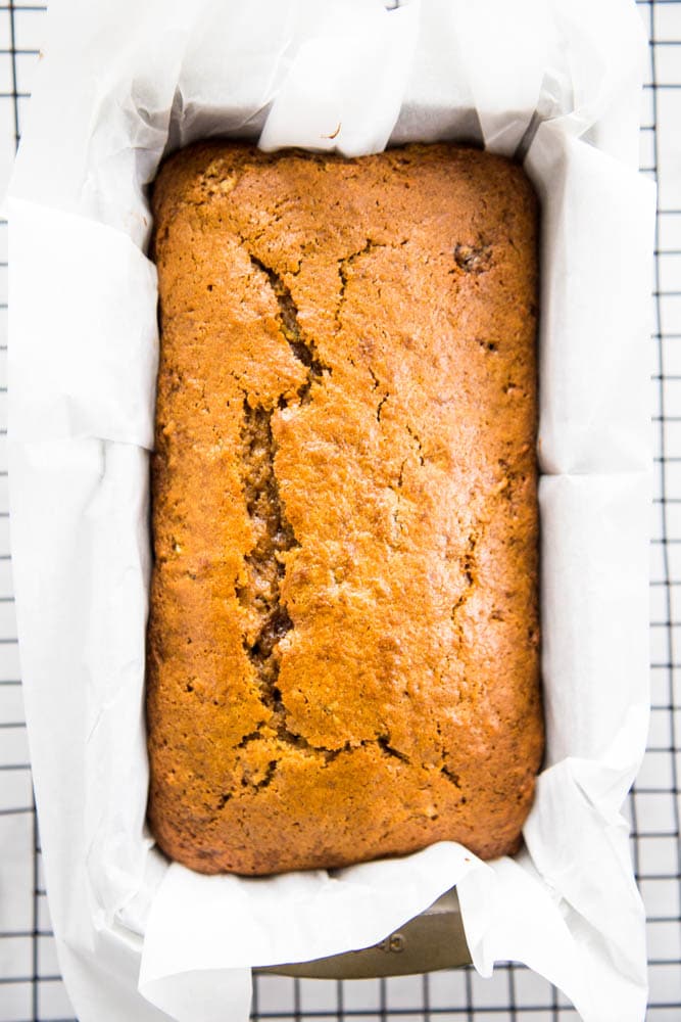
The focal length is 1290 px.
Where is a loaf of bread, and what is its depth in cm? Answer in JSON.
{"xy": [341, 505], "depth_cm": 39.2}
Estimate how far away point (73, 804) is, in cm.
39.5
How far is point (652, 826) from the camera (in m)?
0.46
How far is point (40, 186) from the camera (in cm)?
38.5
